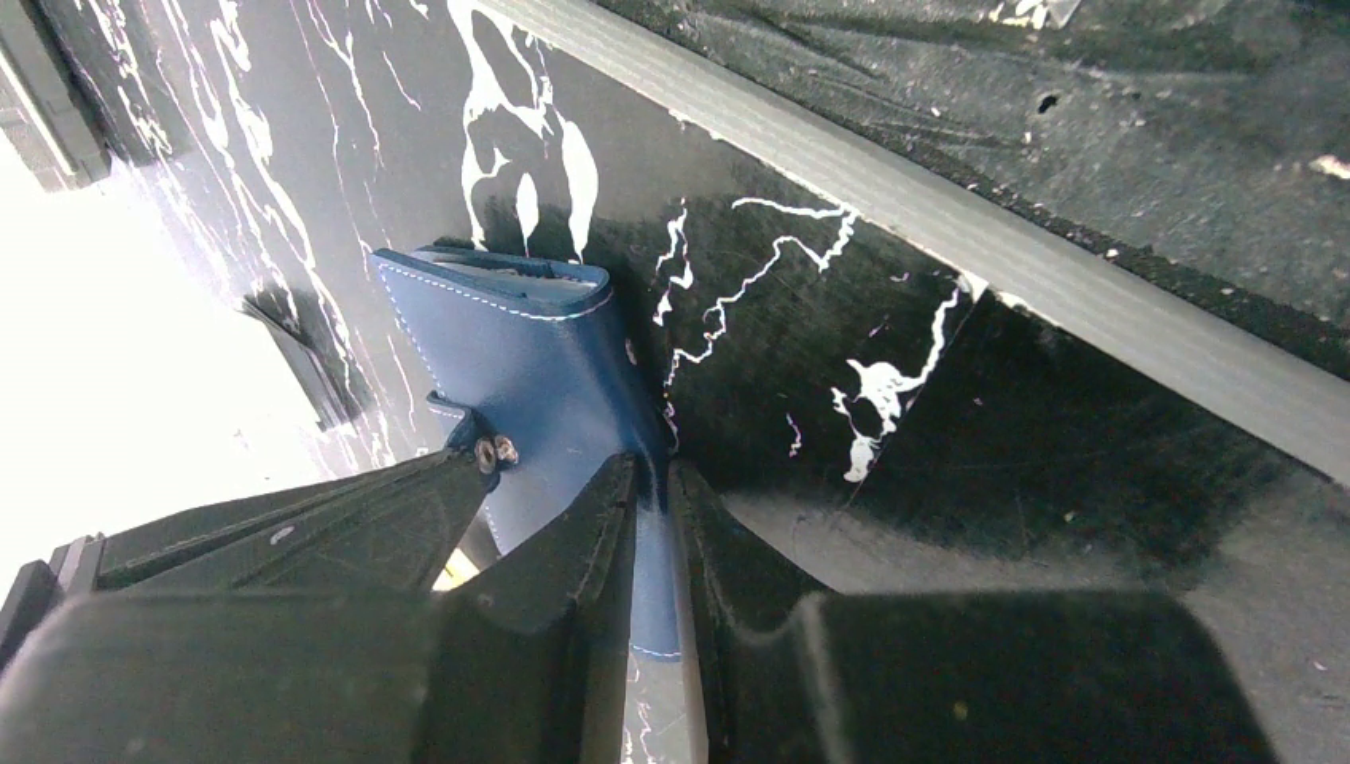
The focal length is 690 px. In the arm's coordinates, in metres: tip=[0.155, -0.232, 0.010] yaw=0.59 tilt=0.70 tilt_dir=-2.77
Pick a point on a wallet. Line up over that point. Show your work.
Wallet: at (513, 325)
Where the gripper would land: (665, 457)
Error right in the image ≈ -0.027 m
Error up in the image ≈ 0.032 m
Image right, in the arm's axes = (cos(yaw), sin(yaw)) = (cos(0.59), sin(0.59)) = (0.831, 0.556)
Image up, in the arm's axes = (-sin(yaw), cos(yaw)) = (-0.556, 0.831)
Move = error right × image right + error up × image up = -0.027 × (0.831, 0.556) + 0.032 × (-0.556, 0.831) = (-0.040, 0.012) m
Target = tip + move = (0.155, -0.232) + (-0.040, 0.012) = (0.115, -0.220) m
Distance to move = √((-0.040)² + 0.012²) = 0.042 m
Already lined up (within 0.02 m)? 0.042 ≥ 0.02, so no
